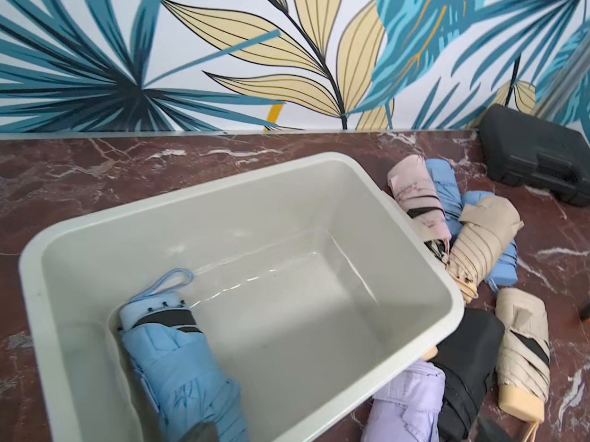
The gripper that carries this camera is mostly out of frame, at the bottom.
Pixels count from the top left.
Q: lateral offset of the crumpled sky-blue folded umbrella located at (184, 379) from the end effector's fingertips.
138 mm to the left.
Depth of the crumpled sky-blue folded umbrella located at (184, 379) from the viewer?
276 mm.
For alignment with the off-white storage box located at (283, 202), would you move the gripper left or right?
Left.
